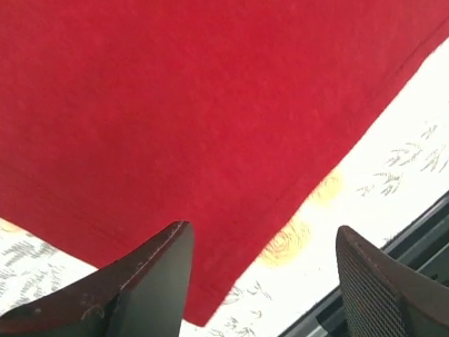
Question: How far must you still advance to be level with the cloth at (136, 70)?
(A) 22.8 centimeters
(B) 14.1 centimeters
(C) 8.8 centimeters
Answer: (C) 8.8 centimeters

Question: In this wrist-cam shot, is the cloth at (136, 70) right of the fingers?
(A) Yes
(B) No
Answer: (B) No

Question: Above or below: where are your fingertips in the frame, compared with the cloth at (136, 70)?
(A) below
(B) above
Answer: (A) below

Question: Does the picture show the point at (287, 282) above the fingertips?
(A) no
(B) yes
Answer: (A) no

